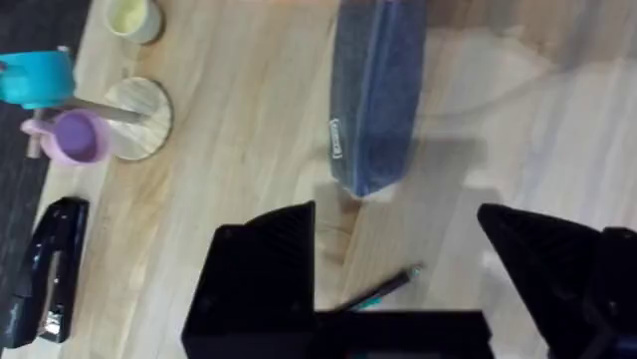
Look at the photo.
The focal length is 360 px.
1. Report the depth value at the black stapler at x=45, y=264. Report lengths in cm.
43.4 centimeters
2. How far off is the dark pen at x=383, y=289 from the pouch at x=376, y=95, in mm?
201 millimeters
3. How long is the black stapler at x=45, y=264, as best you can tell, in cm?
17.0 centimeters
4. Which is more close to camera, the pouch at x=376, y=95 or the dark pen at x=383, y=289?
the pouch
